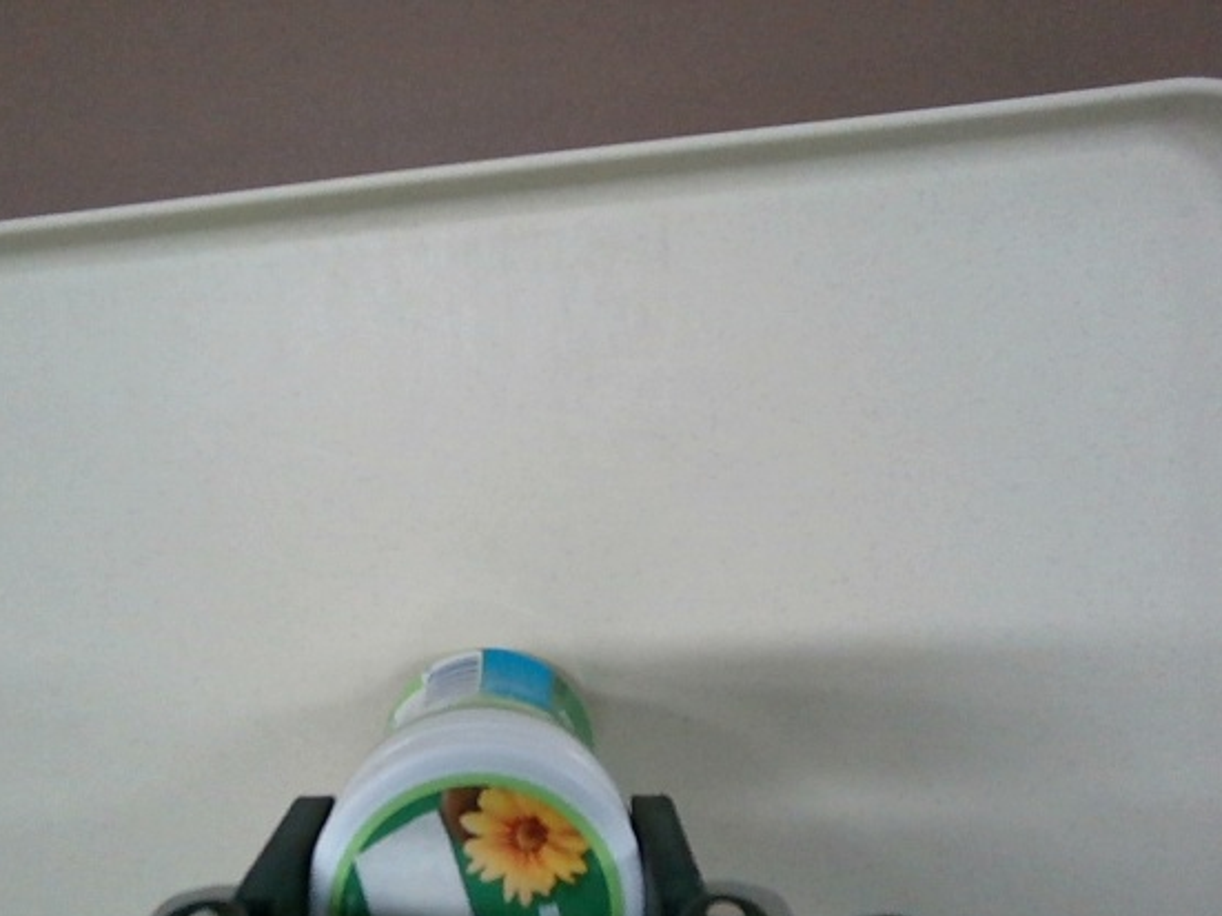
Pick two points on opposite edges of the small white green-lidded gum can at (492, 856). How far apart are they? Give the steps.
Physical span ≈ 4.8 cm
Opposite edges: (316, 856), (637, 856)
Span in the image = 637 - 316 = 321 px
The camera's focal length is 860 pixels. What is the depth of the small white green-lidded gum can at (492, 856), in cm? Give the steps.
Distance = focal length * physical span / span in the image = 860 * 4.8 / 321 = 12.9 cm
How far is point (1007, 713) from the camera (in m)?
0.208
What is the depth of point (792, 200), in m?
0.209
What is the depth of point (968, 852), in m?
0.210
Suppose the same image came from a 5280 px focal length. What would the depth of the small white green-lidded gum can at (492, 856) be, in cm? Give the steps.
Distance = focal length * physical span / span in the image = 5280 * 4.8 / 321 = 79.0 cm
